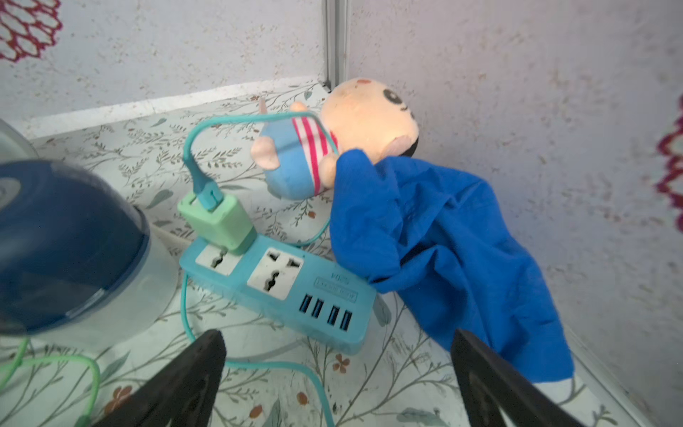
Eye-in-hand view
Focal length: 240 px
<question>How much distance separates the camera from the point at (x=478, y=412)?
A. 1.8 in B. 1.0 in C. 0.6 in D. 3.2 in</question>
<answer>D.</answer>
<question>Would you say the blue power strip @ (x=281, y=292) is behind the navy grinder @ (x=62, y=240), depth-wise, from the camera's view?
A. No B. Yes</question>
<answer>B.</answer>
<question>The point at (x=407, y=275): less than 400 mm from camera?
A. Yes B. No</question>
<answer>A.</answer>
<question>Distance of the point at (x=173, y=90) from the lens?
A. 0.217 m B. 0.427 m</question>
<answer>B.</answer>
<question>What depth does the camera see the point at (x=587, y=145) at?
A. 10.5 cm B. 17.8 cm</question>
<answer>B.</answer>
